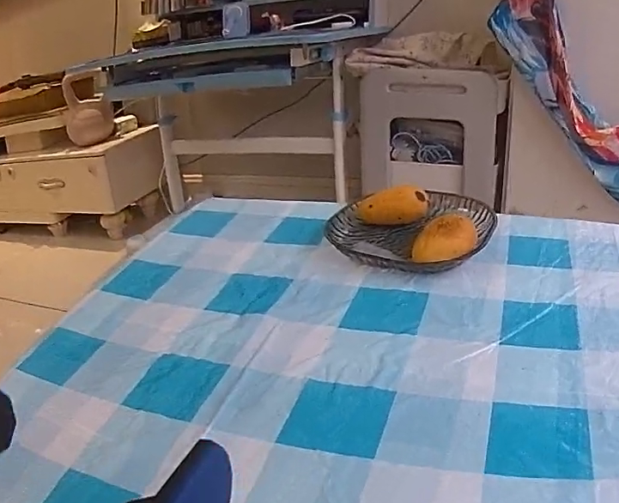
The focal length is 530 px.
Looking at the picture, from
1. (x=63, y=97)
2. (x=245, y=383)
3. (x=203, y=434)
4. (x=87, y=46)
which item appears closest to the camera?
(x=203, y=434)

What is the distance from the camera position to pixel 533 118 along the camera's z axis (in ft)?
3.81

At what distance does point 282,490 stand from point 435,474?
0.244 ft

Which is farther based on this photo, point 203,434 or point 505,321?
point 505,321

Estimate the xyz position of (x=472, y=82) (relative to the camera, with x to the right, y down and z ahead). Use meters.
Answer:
(0.378, -0.418, 1.198)

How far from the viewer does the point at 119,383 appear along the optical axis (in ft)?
1.06

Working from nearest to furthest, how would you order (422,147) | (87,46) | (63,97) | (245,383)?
(245,383)
(422,147)
(63,97)
(87,46)

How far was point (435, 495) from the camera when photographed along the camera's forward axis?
0.720 feet

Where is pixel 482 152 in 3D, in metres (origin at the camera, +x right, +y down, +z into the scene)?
(0.423, -0.254, 1.255)

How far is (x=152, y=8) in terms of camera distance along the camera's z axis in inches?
57.30

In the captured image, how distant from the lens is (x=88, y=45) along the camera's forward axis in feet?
5.92

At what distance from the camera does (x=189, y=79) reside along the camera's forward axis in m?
1.21

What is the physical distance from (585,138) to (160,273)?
100.9 centimetres

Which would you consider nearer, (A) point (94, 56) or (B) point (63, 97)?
(B) point (63, 97)

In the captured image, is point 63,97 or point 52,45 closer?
point 63,97

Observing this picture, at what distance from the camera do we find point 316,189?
5.465 ft

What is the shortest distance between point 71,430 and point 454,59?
1.28m

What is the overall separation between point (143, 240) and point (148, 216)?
248 millimetres

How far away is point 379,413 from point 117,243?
1510mm

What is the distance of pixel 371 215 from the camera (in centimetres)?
48.1

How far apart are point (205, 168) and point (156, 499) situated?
5.846 ft

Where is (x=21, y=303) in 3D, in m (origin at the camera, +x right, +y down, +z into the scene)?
(-0.852, 0.125, 1.368)

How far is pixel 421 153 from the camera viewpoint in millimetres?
1323
